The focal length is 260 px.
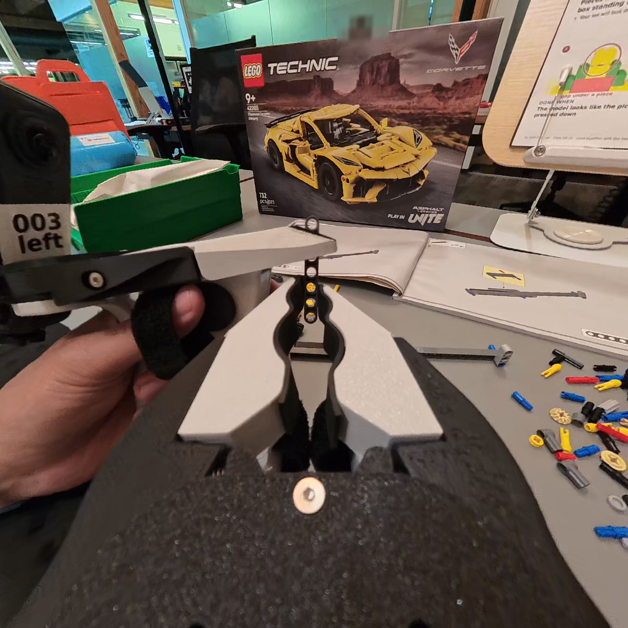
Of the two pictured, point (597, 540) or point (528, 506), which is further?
point (597, 540)

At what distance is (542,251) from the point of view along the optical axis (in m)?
0.402

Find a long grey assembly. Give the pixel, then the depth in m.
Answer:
(465, 353), 0.251 m

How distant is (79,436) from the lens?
134 mm

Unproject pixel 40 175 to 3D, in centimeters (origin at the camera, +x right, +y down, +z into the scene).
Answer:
(-14.0, -7.1, 13.5)

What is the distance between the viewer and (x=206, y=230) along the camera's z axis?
1.685 ft

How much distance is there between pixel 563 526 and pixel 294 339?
0.652 ft

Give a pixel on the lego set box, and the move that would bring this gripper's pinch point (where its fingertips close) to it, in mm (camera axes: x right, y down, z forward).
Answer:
[357, 129], offset (71, -286, 277)

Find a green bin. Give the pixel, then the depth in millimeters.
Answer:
(156, 203), 417 millimeters

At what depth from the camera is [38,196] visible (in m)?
0.136

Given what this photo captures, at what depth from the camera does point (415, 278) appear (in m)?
0.357

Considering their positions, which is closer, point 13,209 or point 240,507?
point 240,507

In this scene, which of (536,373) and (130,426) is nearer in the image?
(130,426)

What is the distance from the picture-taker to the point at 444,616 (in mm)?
37

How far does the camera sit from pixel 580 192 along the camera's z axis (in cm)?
247.3

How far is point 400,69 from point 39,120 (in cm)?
43.1

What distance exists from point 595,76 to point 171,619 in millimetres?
540

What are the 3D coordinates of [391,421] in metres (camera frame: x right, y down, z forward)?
(0.020, 0.027, 0.067)

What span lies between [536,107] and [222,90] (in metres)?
1.393

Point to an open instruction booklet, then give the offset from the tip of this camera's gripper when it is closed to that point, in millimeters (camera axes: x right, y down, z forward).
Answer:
[476,282], offset (213, -27, 193)

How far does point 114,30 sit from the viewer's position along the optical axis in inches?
144.15
